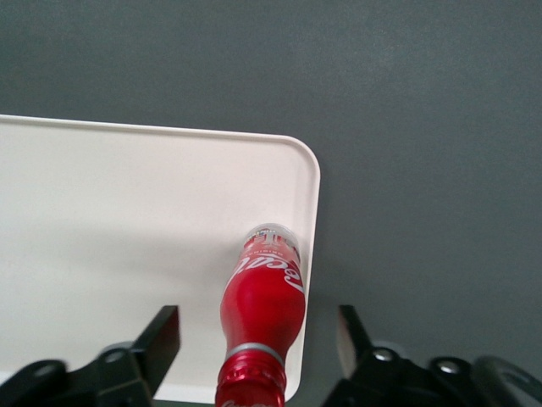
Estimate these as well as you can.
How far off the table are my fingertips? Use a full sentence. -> The tool tip's height over the table is 14.4 cm.
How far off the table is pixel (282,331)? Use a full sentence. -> Pixel (282,331) is 14.4 cm above the table.
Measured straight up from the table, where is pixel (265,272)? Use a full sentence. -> Relative to the table, the height of pixel (265,272) is 11.5 cm.
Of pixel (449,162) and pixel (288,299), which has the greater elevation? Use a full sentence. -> The one that's higher is pixel (288,299).
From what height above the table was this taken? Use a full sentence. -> The lens's height over the table is 28.9 cm.
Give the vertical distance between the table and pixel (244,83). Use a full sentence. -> Pixel (244,83) is 0.0 cm above the table.
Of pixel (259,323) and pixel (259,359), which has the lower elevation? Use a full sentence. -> The one that's lower is pixel (259,323).
